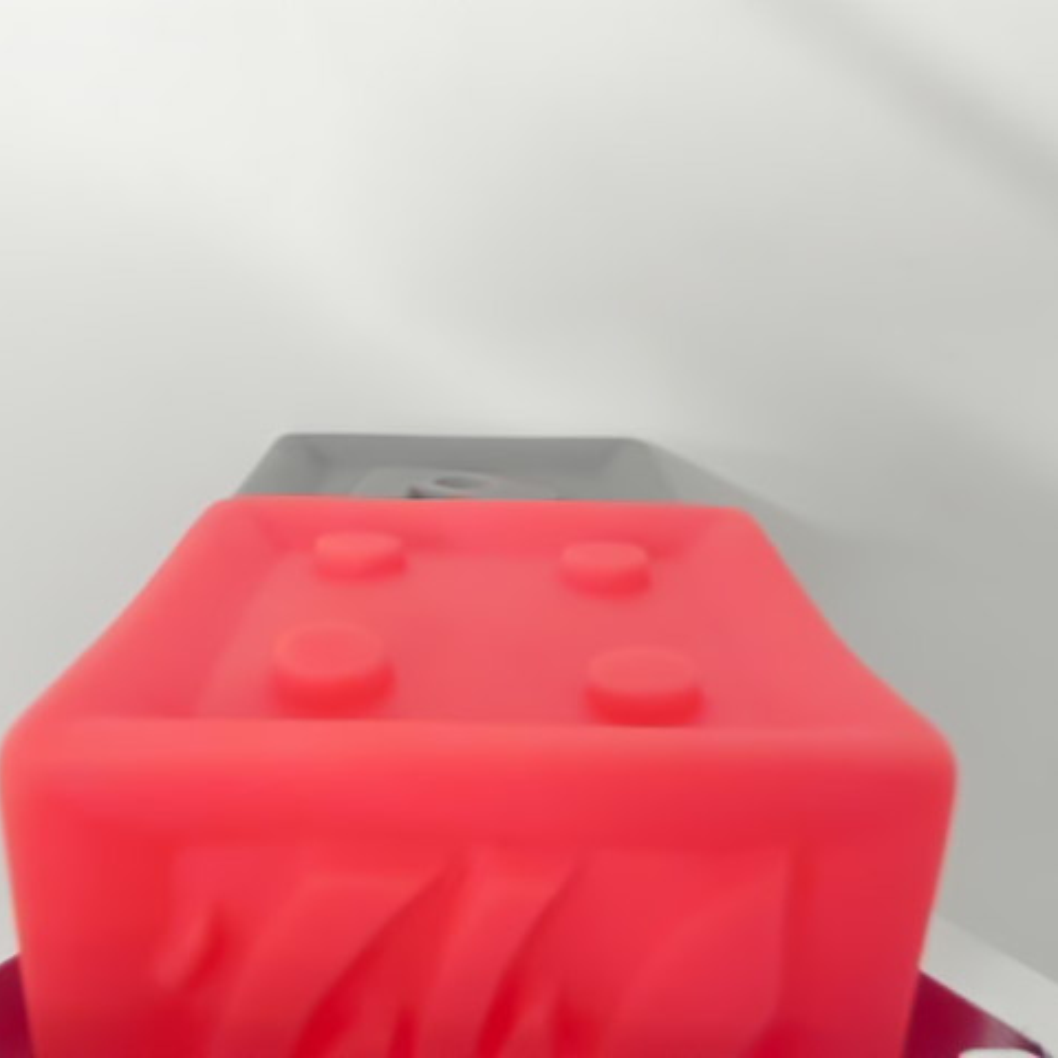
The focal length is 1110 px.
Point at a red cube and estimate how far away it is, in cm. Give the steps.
Pixel: (411, 781)
Edges: (3, 778), (951, 778)
Size in pixels = 951 - 3 = 948 px
True size ≈ 5.6 cm
Distance from the camera = focal length · true size / size in pixels = 1110 · 5.6 / 948 = 6.6 cm
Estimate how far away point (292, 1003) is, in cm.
7.1
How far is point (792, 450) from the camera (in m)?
0.164
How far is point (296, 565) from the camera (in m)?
0.094
